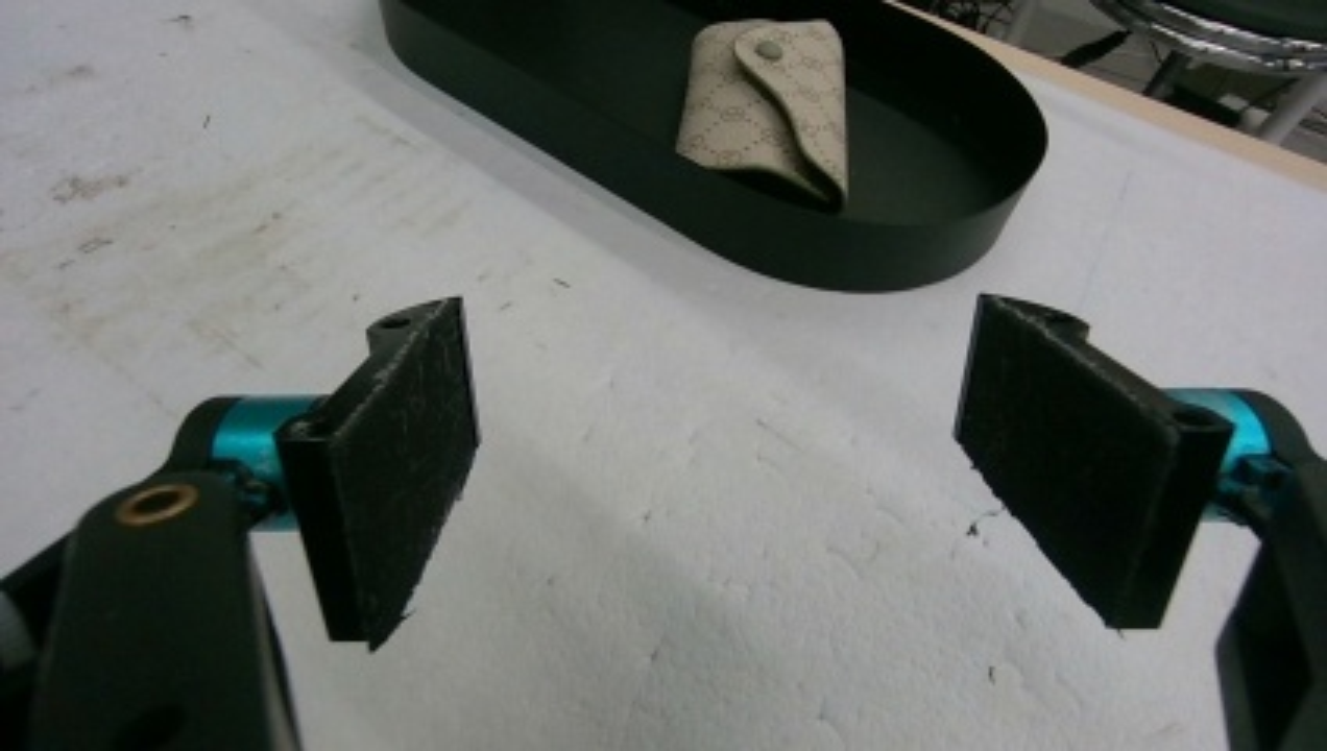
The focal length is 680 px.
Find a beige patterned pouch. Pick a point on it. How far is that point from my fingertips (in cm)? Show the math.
Where the fingertips would meet: pixel (716, 414), depth ~ 11.2 cm
Beige patterned pouch: pixel (762, 117), depth ~ 23.3 cm
Ahead = object depth - fingertip depth = 23.3 - 11.2 = 12.1 cm
Right of the fingertips ~ 2.5 cm
Down from the fingertips ~ -9.5 cm
Distance = sqrt(ahead**2 + right**2 + down**2) = sqrt(12.1**2 + 2.5**2 + (-9.5)**2) = 15.6 cm
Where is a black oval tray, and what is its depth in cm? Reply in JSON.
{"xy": [568, 67], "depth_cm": 29.9}
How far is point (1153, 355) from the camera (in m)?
0.223
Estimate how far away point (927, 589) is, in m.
0.165
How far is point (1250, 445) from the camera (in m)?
0.078
